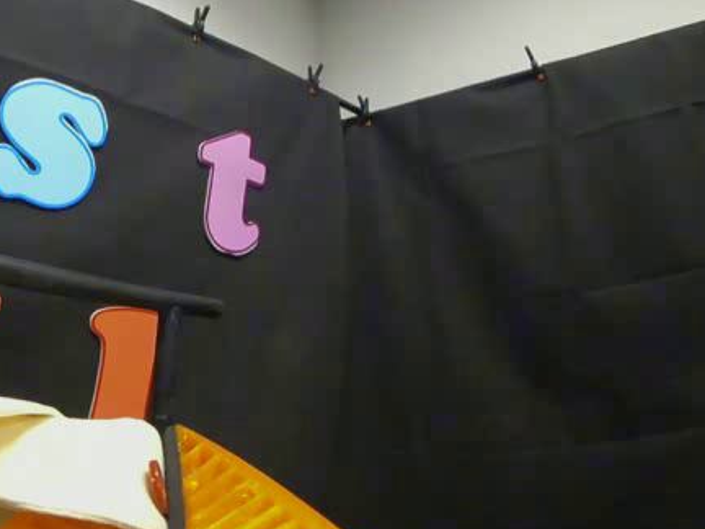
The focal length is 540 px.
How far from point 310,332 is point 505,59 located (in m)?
1.48

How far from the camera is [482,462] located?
41.49 inches

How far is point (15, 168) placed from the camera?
65.4cm

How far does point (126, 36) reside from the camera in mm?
876

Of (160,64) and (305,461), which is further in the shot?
(305,461)

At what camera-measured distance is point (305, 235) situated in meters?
1.20

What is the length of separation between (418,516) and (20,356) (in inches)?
36.35

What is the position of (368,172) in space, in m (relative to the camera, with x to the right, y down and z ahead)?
(0.047, -0.275, 1.400)

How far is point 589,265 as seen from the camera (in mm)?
1056

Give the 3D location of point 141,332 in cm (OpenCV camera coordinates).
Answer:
(-34.3, 13.6, 81.8)

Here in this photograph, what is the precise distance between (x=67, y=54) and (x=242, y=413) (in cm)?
84.8

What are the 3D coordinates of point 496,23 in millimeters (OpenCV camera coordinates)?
(701, -1069, 1966)

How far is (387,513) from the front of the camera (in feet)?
3.62

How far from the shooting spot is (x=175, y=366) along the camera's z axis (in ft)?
1.26

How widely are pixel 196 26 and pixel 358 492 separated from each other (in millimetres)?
1291

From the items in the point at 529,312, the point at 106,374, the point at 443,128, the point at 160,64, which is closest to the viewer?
the point at 106,374

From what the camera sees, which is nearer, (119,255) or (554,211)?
(119,255)

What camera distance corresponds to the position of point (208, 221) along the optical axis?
958 millimetres

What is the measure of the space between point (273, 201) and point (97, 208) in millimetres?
434

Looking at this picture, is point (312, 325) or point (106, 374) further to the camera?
point (312, 325)

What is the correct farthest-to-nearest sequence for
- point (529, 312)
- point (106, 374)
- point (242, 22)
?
1. point (242, 22)
2. point (529, 312)
3. point (106, 374)

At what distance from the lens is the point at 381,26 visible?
7.594ft

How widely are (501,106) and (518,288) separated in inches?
20.06
